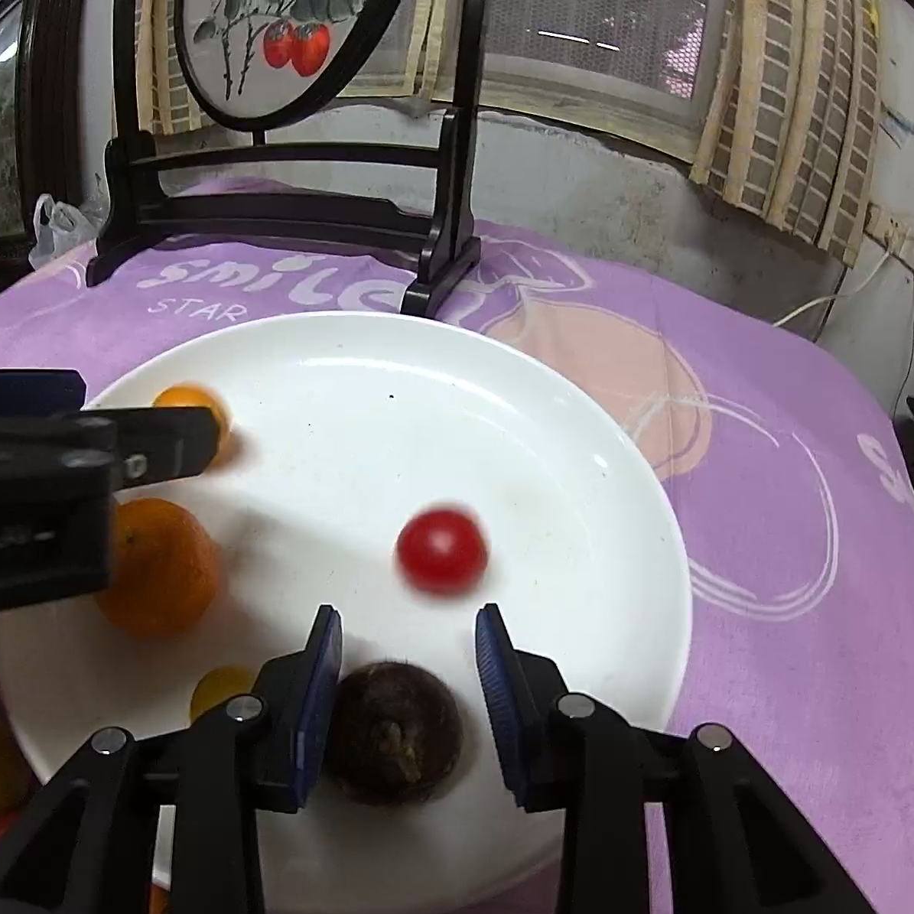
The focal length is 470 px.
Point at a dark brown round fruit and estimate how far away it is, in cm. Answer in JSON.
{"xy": [395, 734], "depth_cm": 10.9}
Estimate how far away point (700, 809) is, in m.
0.051
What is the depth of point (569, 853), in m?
0.048
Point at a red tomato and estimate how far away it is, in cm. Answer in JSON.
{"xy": [440, 551], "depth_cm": 14.5}
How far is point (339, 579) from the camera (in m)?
0.166
